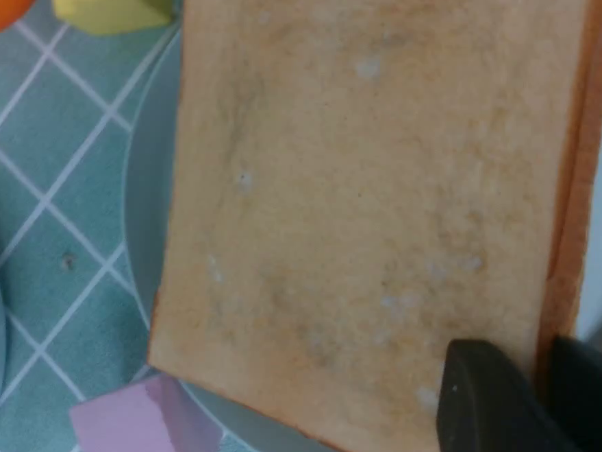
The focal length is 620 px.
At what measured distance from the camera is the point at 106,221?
24.5 cm

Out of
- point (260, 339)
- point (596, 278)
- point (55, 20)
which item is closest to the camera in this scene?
point (260, 339)

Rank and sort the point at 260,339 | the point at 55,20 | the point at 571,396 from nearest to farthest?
the point at 571,396 < the point at 260,339 < the point at 55,20

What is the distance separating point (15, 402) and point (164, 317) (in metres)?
0.133

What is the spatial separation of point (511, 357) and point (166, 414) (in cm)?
12.8

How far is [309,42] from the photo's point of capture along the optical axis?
133 mm

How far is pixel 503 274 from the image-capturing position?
0.355 feet

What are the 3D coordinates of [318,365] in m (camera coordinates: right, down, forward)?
(0.004, 0.030, 0.133)

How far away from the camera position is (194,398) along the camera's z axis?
20.9 centimetres

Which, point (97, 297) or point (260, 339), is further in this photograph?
point (97, 297)

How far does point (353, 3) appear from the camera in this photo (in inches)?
4.98

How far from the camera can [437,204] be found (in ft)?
0.381

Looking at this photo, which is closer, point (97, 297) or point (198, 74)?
point (198, 74)

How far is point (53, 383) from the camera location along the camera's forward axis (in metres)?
0.250

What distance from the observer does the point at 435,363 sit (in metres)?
0.116

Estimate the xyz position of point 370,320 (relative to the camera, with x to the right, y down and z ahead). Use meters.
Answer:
(0.014, 0.019, 0.125)

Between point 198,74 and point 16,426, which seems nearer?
point 198,74

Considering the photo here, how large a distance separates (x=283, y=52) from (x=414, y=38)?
1.25 inches

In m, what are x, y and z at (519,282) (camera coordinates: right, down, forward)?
(0.037, 0.010, 0.107)

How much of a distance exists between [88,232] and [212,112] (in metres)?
0.120

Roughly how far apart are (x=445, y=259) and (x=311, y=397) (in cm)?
4.4

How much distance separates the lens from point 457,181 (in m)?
0.114
